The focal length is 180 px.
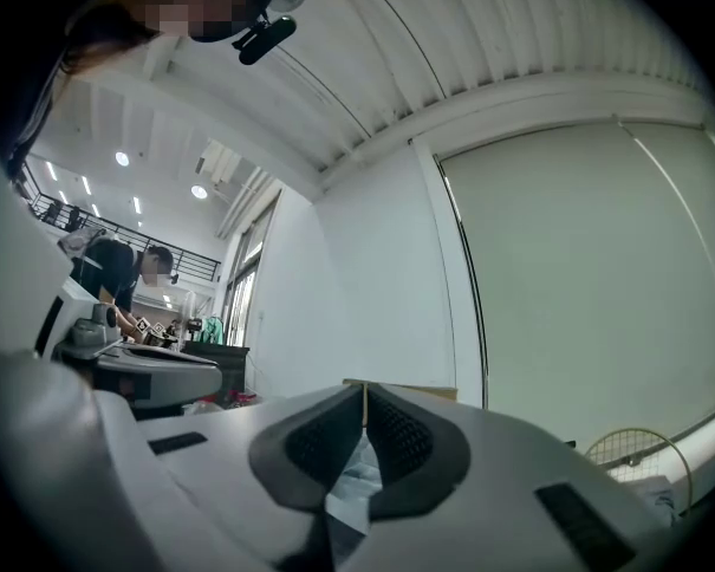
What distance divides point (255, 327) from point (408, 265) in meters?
1.673

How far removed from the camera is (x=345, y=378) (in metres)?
0.914

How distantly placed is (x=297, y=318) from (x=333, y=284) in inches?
16.87

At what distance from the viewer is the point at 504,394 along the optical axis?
0.611 meters

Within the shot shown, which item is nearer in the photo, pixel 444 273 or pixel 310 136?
pixel 444 273

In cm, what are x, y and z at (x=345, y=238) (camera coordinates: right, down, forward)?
(-8.9, -35.9, 131.1)

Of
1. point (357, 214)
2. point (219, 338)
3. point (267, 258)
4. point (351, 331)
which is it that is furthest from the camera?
point (219, 338)

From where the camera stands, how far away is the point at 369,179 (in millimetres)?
1403

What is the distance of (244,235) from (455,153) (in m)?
5.218

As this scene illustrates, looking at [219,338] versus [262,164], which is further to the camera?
[219,338]

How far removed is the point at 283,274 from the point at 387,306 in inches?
48.19

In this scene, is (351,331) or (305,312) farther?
(305,312)

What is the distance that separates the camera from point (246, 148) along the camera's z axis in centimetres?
112.2

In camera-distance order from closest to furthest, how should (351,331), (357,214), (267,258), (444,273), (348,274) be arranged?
1. (444,273)
2. (351,331)
3. (348,274)
4. (357,214)
5. (267,258)

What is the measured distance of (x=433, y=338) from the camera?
2.376 ft

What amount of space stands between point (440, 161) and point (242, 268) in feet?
11.879

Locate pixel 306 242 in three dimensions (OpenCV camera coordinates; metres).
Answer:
(-0.480, -0.408, 1.633)

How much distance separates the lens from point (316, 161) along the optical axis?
5.249 feet

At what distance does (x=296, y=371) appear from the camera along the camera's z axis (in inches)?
45.91

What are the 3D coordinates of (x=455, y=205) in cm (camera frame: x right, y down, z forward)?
(65.9, -55.7, 106.0)

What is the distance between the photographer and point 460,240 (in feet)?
2.503

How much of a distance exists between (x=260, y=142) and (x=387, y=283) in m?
1.531

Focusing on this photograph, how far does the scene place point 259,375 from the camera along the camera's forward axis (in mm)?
1444
